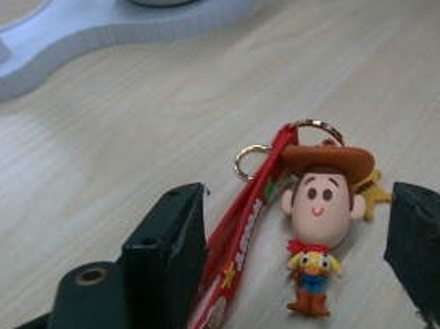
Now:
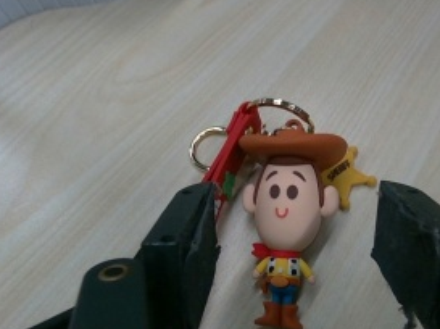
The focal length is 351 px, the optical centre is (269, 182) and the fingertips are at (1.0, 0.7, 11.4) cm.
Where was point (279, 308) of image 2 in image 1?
[310, 296]
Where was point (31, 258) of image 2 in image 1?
[89, 239]
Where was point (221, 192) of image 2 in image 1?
[262, 195]
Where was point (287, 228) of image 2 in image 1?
[321, 225]
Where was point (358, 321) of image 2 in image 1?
[379, 316]
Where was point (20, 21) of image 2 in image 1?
[95, 51]
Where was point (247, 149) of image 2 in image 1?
[288, 159]
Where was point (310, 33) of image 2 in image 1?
[341, 77]
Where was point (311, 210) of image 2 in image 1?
[343, 211]
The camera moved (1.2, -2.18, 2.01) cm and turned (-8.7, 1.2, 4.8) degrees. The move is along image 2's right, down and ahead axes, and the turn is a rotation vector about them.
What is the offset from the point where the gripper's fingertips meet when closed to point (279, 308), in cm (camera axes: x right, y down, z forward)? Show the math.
Match in image 1: (310, 296)
Lens distortion: small
With the camera's turn undone = (310, 296) rotated by (8.7, -1.2, -4.8) degrees = (308, 236)
Parallax in y = 236 − 308 = -72 px
Pixels from centre = 236 − 182 = 54 px
Depth = (focal length × move down − pixels from centre × move ahead) / parallax = (351 × (-2.18) − 54 × 2.01) / (-72) = (-765.18 − 108.54) / (-72) = -873.72 / (-72) = 12.1 cm
Right of the camera = (x − centre x) × depth / focal length = (279 − 269) × 12.1 / 351 = 0.3 cm
Down from the camera = (y − centre y) × depth / focal length = (308 − 182) × 12.1 / 351 = 4.3 cm
From the fingertips = (right, down, depth) − fingertips = (0.3, 4.3, 12.1) − (1.0, 0.7, 11.4) = (-0.7, 3.6, 0.7) cm
Would closing now pinch that exact spot? no
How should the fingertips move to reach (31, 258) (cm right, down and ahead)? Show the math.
Match in image 1: (89, 239)
Lens distortion: small
With the camera's turn undone = (89, 239) rotated by (8.7, -1.2, -4.8) degrees = (86, 201)
Parallax in y = 201 − 258 = -57 px
Pixels from centre = 201 − 182 = 19 px
Depth = (focal length × move down − pixels from centre × move ahead) / parallax = (351 × (-2.18) − 19 × 2.01) / (-57) = (-765.18 − 38.19) / (-57) = -803.37 / (-57) = 14.1 cm
Right of the camera = (x − centre x) × depth / focal length = (31 − 269) × 14.1 / 351 = -9.6 cm
Down from the camera = (y − centre y) × depth / focal length = (258 − 182) × 14.1 / 351 = 3.1 cm
From the fingertips = (right, down, depth) − fingertips = (-9.6, 3.1, 14.1) − (1.0, 0.7, 11.4) = (-10.6, 2.4, 2.7) cm
Would closing now pinch that exact spot? no
